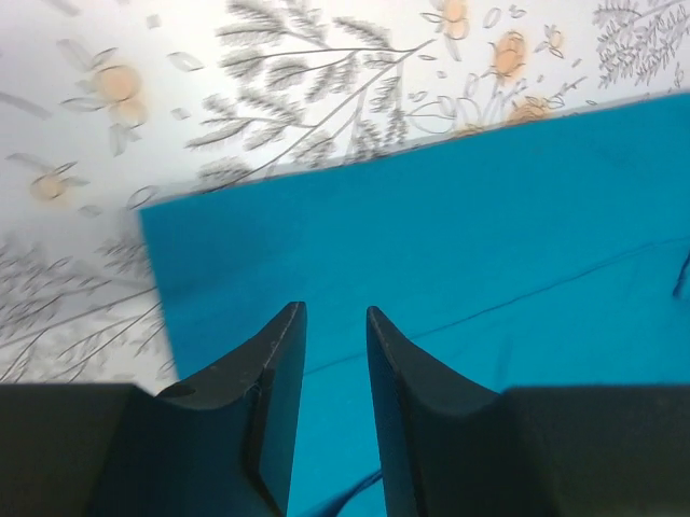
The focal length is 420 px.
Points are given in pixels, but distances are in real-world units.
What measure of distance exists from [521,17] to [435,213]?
0.098 meters

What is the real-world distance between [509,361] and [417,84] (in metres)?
0.194

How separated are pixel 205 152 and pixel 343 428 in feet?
0.557

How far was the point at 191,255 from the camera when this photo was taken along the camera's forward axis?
0.172 meters

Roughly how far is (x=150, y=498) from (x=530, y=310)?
27.7 centimetres

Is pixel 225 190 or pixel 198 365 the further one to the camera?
pixel 198 365

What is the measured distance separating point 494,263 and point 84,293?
205mm

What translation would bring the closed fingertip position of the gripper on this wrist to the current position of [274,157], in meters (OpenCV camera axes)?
(-0.024, -0.060, 0.022)

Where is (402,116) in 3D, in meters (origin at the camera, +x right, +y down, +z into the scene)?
(0.029, -0.065, 0.188)

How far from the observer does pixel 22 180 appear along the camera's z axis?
13.9 cm

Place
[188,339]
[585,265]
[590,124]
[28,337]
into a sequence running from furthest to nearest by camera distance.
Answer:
1. [585,265]
2. [590,124]
3. [188,339]
4. [28,337]

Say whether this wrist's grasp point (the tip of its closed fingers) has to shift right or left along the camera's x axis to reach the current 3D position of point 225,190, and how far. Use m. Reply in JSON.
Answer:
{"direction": "left", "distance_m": 0.042}

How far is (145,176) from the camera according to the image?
0.155m

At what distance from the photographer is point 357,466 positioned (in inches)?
10.28

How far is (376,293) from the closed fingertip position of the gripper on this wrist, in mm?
72

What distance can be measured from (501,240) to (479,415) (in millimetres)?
218

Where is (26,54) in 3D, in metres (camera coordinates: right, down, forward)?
(-0.095, -0.064, 0.128)

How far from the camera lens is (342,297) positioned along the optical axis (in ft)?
0.691

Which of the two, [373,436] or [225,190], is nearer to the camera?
[225,190]

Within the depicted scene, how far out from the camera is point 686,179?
0.289 m

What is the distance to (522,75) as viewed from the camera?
0.206 m

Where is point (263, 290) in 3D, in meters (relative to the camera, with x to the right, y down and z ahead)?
(-0.033, 0.013, 0.191)

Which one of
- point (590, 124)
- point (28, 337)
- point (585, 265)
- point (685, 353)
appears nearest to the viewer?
point (28, 337)

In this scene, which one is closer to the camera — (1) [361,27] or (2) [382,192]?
(1) [361,27]

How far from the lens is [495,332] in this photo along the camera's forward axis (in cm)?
26.6

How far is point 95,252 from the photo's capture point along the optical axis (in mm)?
157

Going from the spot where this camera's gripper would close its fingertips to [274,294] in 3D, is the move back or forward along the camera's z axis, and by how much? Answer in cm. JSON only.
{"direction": "forward", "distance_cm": 4.5}
